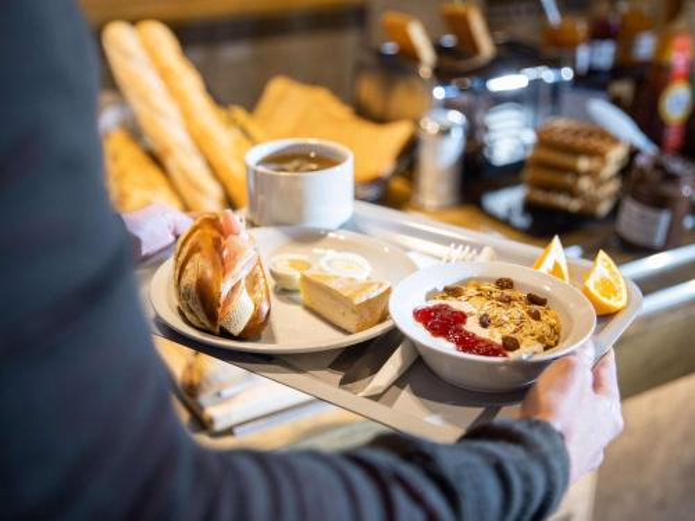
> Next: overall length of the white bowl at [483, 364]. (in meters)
0.157 m
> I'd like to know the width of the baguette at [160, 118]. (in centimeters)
5.6 cm
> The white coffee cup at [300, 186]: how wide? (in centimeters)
10.2 cm
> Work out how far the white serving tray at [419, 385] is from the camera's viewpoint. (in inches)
36.6 in
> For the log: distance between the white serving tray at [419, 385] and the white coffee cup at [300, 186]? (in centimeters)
27.7 cm
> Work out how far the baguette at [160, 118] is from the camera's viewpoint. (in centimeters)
162.6 cm
